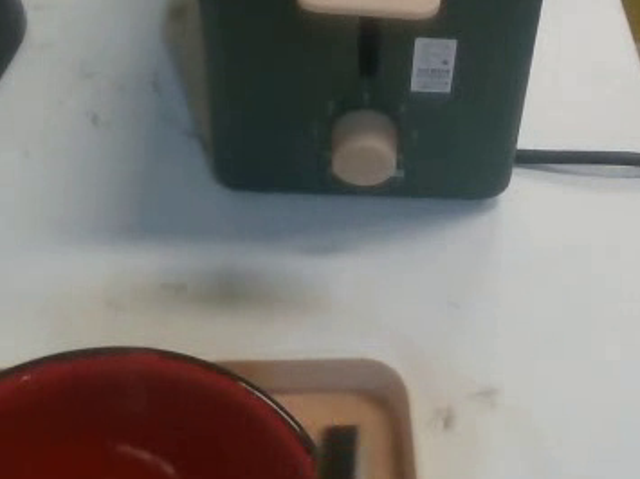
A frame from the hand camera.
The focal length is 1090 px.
**Question:** What depth would a depth sensor at the camera report for point (229, 15)? [centimeters]
**Answer:** 41.3 centimetres.

**Question:** What depth would a depth sensor at the camera report for point (314, 173)? [centimeters]
**Answer:** 48.6 centimetres.

**Question:** What depth would a depth sensor at the camera report for point (242, 400)? [centimeters]
**Answer:** 37.0 centimetres.

